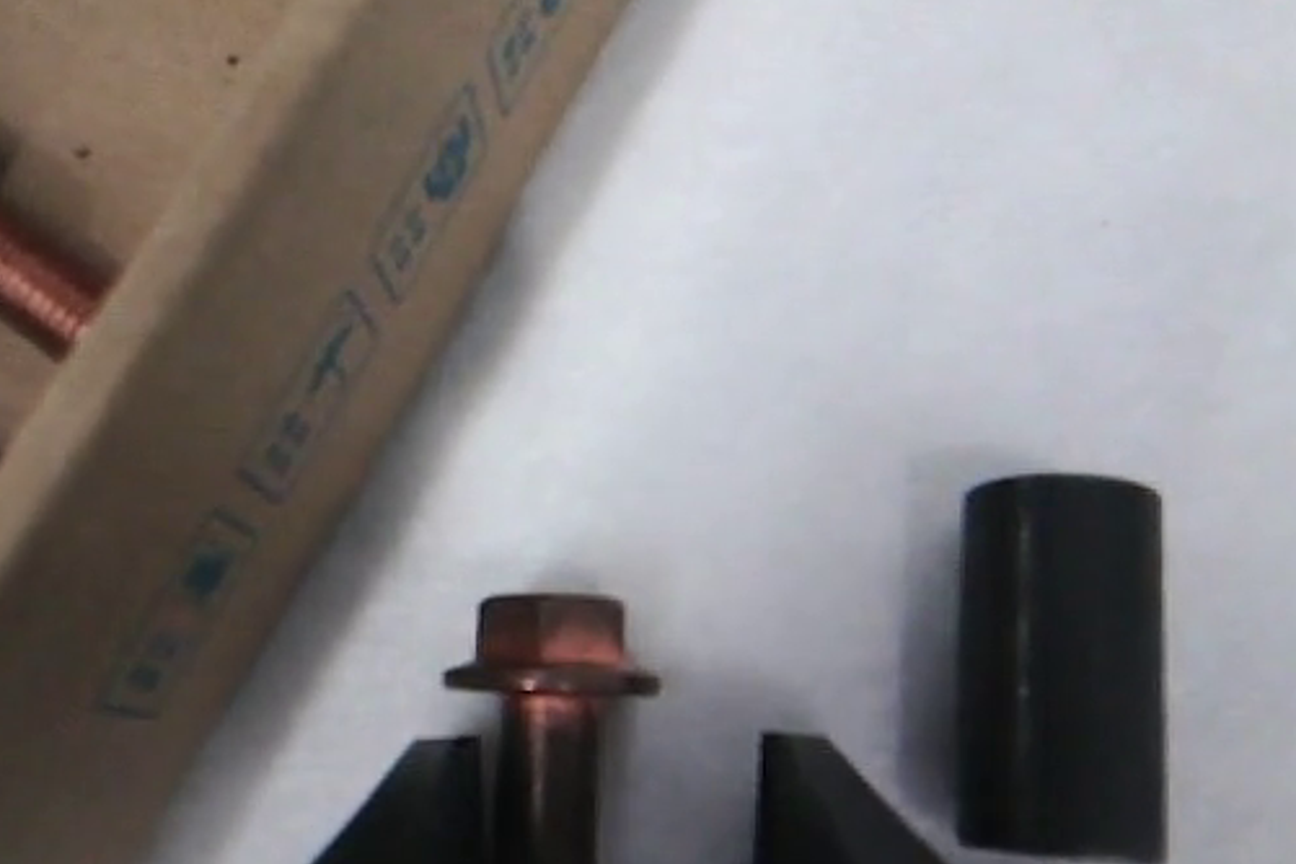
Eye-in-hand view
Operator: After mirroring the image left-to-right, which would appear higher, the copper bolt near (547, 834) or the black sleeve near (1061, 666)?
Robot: The black sleeve.
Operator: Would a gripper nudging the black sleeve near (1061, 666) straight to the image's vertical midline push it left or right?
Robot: Left.
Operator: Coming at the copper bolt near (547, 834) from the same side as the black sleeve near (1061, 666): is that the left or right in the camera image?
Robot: Right.
